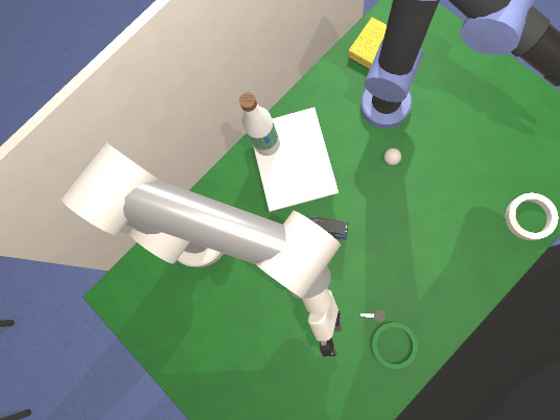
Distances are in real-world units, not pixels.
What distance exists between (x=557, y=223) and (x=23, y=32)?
2.494 m

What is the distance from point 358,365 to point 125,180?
2.044ft

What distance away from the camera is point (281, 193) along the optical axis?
3.370ft

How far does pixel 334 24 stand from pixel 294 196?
0.661 meters

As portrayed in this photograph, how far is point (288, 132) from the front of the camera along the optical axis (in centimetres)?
105.4

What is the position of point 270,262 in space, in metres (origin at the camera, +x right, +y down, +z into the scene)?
(-0.016, 0.089, 0.772)

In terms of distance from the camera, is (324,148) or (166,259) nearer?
(166,259)

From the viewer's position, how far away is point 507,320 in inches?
59.68

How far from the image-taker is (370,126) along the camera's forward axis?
3.594 feet

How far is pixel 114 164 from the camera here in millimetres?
731

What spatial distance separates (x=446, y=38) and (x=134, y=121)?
776 mm

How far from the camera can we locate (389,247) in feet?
3.387

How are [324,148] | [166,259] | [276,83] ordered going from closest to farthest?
[166,259] < [324,148] < [276,83]

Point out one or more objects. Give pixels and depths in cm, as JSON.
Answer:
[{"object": "sponge", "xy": [368, 43], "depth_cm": 109.7}, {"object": "box", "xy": [332, 227], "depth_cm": 96.8}]

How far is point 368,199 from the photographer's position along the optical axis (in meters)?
1.061

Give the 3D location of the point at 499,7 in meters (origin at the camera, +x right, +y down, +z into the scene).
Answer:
(0.329, -0.302, 0.667)

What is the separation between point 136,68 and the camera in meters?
0.884
